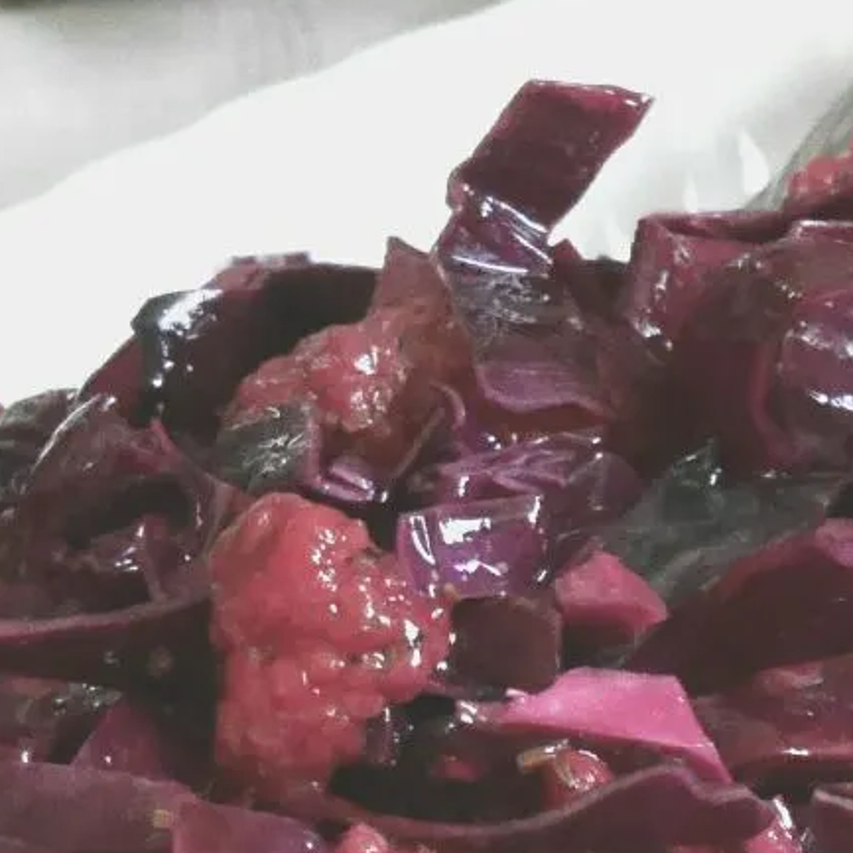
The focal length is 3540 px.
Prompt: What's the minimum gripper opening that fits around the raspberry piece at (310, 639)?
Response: About 1.7 centimeters.

